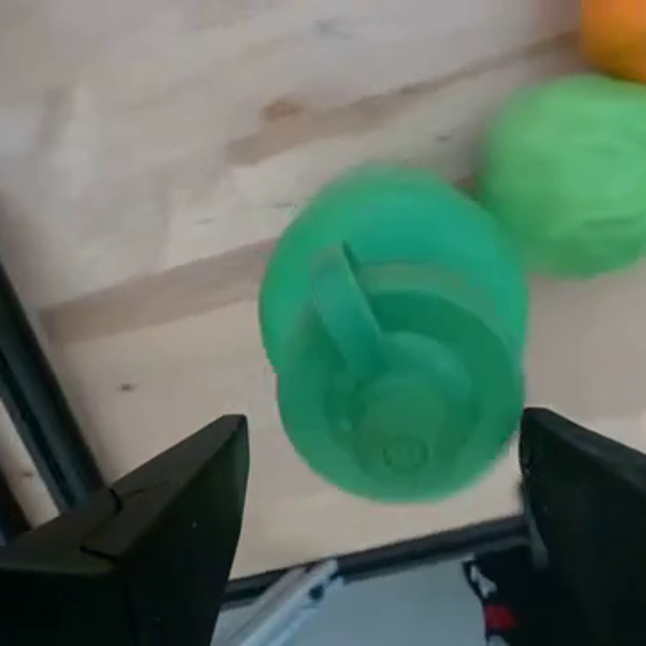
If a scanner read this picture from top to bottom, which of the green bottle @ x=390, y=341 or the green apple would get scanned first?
the green apple

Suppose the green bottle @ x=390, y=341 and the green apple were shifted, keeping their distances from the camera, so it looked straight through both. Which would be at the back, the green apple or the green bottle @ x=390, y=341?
the green apple

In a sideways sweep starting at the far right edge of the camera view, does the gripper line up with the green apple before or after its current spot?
before

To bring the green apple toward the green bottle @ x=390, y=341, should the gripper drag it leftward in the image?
yes

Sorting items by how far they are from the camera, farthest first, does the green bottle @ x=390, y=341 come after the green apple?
yes

